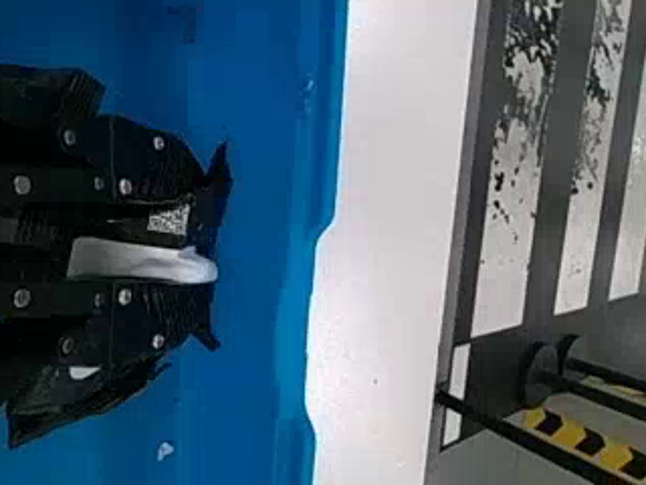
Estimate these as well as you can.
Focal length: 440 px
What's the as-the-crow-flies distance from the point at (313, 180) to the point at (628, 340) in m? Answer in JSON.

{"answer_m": 3.576}

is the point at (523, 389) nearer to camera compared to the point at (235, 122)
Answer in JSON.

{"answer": false}

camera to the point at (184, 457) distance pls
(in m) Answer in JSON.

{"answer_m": 0.219}

